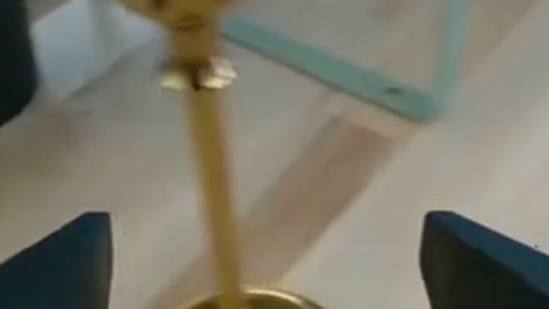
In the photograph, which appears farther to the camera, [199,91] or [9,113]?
[9,113]

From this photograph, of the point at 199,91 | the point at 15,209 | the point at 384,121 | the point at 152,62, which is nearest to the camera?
the point at 199,91

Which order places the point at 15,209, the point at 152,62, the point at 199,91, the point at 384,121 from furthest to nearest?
the point at 152,62 > the point at 384,121 > the point at 15,209 > the point at 199,91

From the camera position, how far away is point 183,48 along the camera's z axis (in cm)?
9.8

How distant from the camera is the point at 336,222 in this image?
0.239 metres

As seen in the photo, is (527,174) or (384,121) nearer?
(527,174)

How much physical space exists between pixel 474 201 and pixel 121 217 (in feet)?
0.417

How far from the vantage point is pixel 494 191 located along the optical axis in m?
0.246

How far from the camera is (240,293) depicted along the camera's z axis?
15.2cm

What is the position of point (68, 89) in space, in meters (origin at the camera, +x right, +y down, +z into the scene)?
(-0.096, -0.030, 0.299)

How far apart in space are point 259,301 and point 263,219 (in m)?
0.038

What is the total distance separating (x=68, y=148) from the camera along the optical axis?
27.0 cm

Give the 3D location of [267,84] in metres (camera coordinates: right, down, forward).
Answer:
(-0.004, -0.031, 0.294)

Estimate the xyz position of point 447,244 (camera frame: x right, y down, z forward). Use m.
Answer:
(0.025, 0.013, 0.100)

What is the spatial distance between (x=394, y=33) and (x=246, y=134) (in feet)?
0.312

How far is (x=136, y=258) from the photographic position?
23.0 centimetres

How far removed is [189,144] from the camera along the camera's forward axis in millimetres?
269

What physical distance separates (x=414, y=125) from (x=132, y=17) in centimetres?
15.9

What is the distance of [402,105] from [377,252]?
0.245 feet

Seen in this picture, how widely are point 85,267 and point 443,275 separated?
0.052 meters

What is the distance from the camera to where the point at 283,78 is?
297 mm

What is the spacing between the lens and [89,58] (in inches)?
12.43

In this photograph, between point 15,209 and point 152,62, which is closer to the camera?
point 15,209
